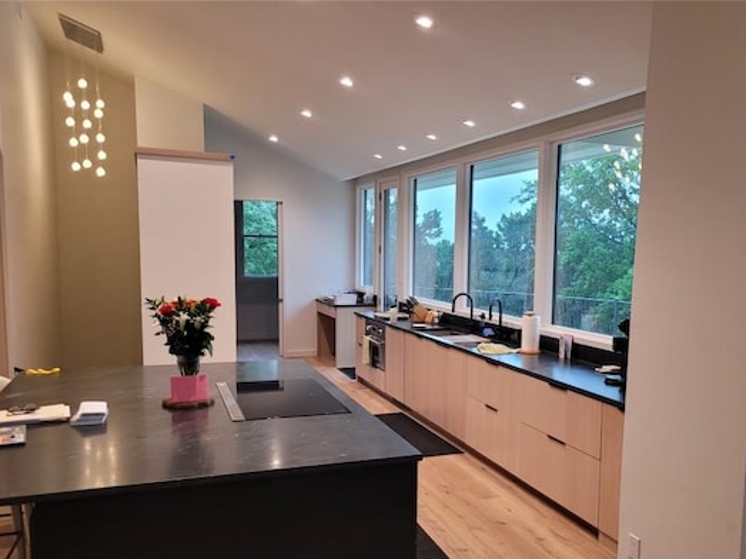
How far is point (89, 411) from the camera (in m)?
2.534
